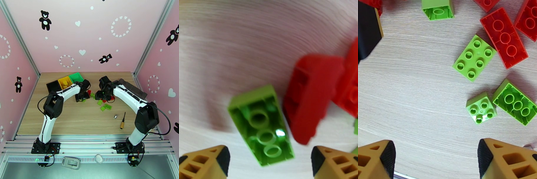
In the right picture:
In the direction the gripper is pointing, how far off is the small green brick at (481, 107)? Around 8.6 cm to go.
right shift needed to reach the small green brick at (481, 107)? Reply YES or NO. YES
